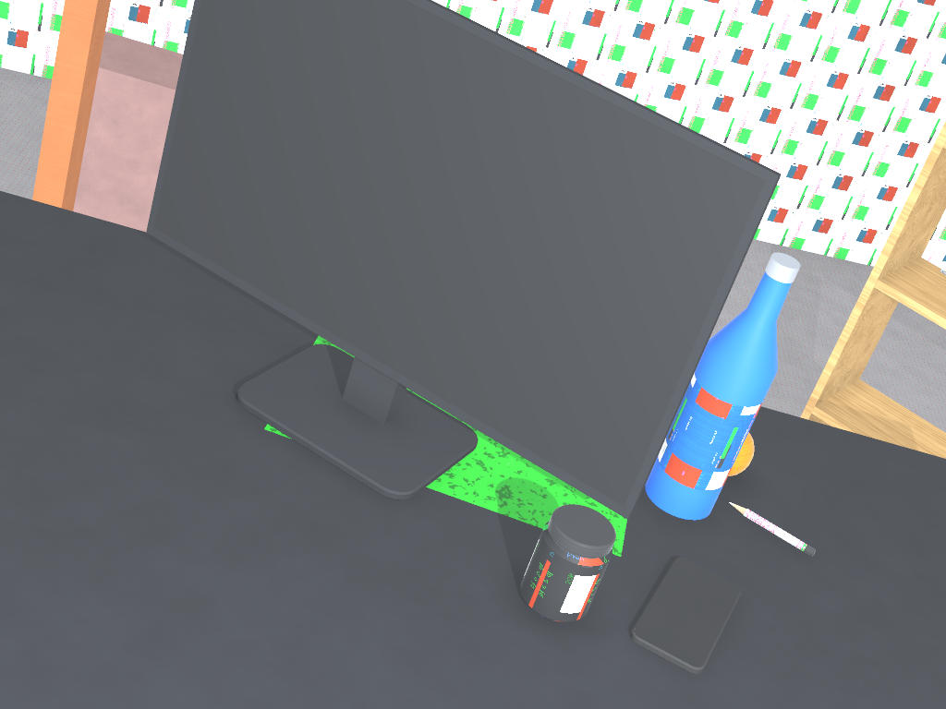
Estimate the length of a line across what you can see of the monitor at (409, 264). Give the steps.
Physical size: about 45.3 cm
Endpoints: (324, 458), (509, 38)
Apparent size = sqrt((509 - 324)^2 + (458 - 38)^2) = 459 px
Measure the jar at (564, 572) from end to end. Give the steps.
Physical size: about 10.9 cm
Endpoints: (546, 618), (591, 508)
Apparent size = sqrt((591 - 546)^2 + (618 - 508)^2) = 119 px
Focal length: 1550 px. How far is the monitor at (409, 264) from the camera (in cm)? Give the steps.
Depth = focal length * physical size / apparent size = 1550 * 45.3 / 459 = 153.0 cm
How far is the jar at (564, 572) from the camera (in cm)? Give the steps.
Depth = focal length * physical size / apparent size = 1550 * 10.9 / 119 = 142.0 cm
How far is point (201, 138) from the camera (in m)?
1.589
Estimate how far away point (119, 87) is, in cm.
305.9
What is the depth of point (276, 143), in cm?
154.4
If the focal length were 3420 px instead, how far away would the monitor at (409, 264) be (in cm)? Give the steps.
Depth = focal length * physical size / apparent size = 3420 * 45.3 / 459 = 337.5 cm
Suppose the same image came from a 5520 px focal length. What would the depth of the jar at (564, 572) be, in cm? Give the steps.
Depth = focal length * physical size / apparent size = 5520 * 10.9 / 119 = 505.6 cm
